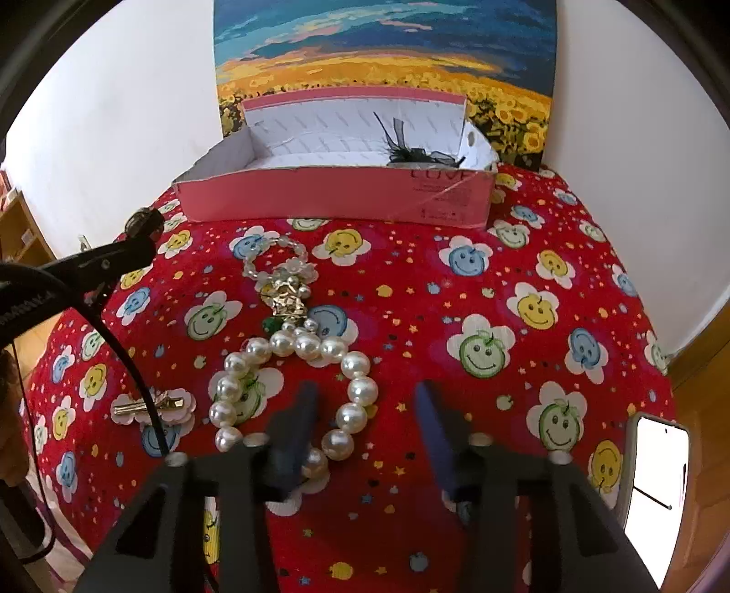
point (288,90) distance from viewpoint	29.4cm
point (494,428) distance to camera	11.2cm
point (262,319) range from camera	15.5cm
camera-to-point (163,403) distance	11.2cm
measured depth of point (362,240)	19.6cm
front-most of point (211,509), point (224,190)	point (211,509)
